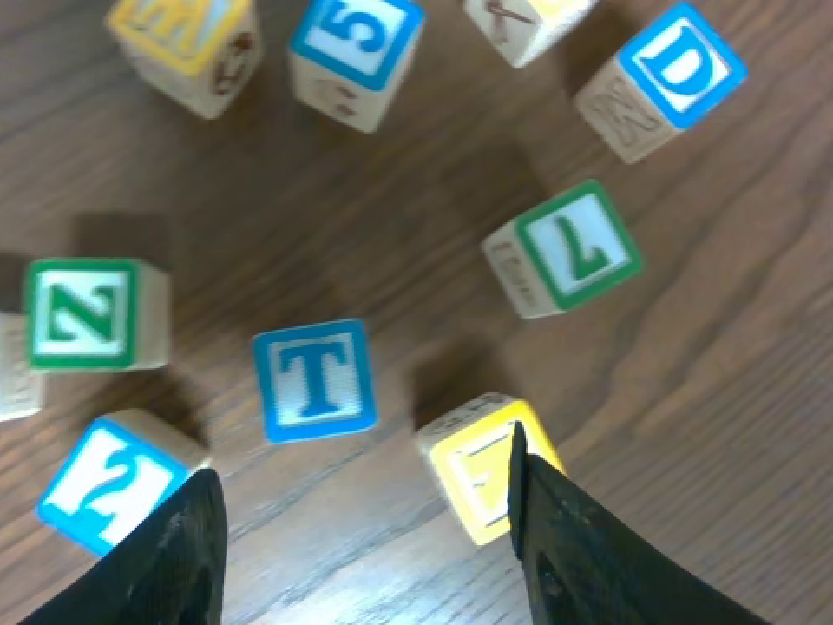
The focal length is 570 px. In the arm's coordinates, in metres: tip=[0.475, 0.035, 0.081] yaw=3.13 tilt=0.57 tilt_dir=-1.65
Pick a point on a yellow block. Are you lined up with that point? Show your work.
Yellow block: pixel (176, 28)
Going straight down, the gripper lands at: (345, 456)
Offset right in the image ≈ -0.050 m
Offset up in the image ≈ 0.121 m
Image right, in the arm's axes = (cos(yaw), sin(yaw)) = (cos(3.13), sin(3.13)) = (-1.000, 0.012)
Image up, in the arm's axes = (-sin(yaw), cos(yaw)) = (-0.012, -1.000)
Move = offset right · image right + offset up · image up = -0.050 · (-1.000, 0.012) + 0.121 · (-0.012, -1.000) = (0.049, -0.122) m
Target = tip + move = (0.475, 0.035) + (0.049, -0.122) = (0.524, -0.087) m
Length of the move = √(0.049² + (-0.122)²) = 0.131 m
Lined up (within 0.02 m)? 0.131 ≥ 0.02, so no
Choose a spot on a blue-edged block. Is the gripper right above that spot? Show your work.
Blue-edged block: pixel (311, 358)
Going straight down, the gripper lands at: (345, 456)
Offset right in the image ≈ -0.010 m
Offset up in the image ≈ 0.029 m
Image right, in the arm's axes = (cos(yaw), sin(yaw)) = (cos(3.13), sin(3.13)) = (-1.000, 0.012)
Image up, in the arm's axes = (-sin(yaw), cos(yaw)) = (-0.012, -1.000)
Move = offset right · image right + offset up · image up = -0.010 · (-1.000, 0.012) + 0.029 · (-0.012, -1.000) = (0.010, -0.029) m
Target = tip + move = (0.475, 0.035) + (0.010, -0.029) = (0.485, 0.006) m
Length of the move = √(0.010² + (-0.029)²) = 0.031 m
Lined up (within 0.02 m)? 0.031 ≥ 0.02, so no
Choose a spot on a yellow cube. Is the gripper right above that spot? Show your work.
Yellow cube: pixel (464, 441)
Going straight down, the gripper lands at: (345, 456)
Offset right in the image ≈ 0.032 m
Offset up in the image ≈ 0.007 m
Image right, in the arm's axes = (cos(yaw), sin(yaw)) = (cos(3.13), sin(3.13)) = (-1.000, 0.012)
Image up, in the arm's axes = (-sin(yaw), cos(yaw)) = (-0.012, -1.000)
Move = offset right · image right + offset up · image up = 0.032 · (-1.000, 0.012) + 0.007 · (-0.012, -1.000) = (-0.032, -0.007) m
Target = tip + move = (0.475, 0.035) + (-0.032, -0.007) = (0.443, 0.028) m
Length of the move = √((-0.032)² + (-0.007)²) = 0.033 m
Lined up (within 0.02 m)? 0.033 ≥ 0.02, so no
